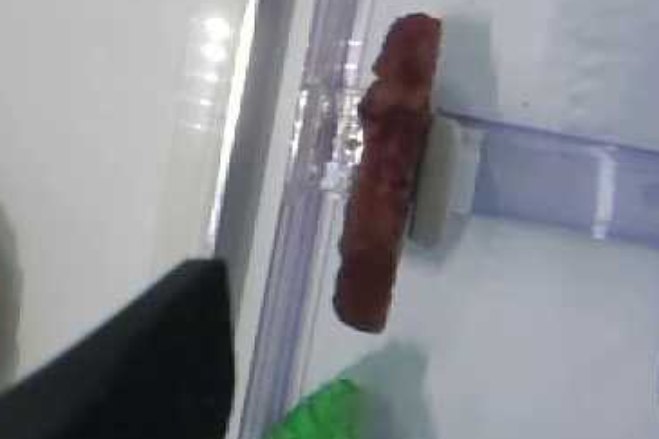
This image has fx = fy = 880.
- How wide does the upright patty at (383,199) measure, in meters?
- 0.015 meters
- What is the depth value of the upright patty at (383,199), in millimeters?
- 212 millimeters
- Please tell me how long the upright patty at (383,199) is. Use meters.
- 0.086 meters
